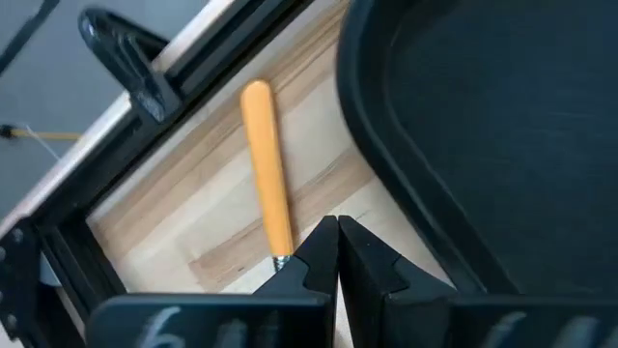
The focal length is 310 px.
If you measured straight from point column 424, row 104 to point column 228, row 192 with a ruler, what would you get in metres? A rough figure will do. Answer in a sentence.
It's about 0.12 metres.

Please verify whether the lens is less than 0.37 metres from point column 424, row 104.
Yes.

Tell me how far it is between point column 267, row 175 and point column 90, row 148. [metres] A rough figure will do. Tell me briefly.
Roughly 0.11 metres in a straight line.

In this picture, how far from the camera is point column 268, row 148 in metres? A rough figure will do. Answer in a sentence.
Its depth is about 0.17 metres.

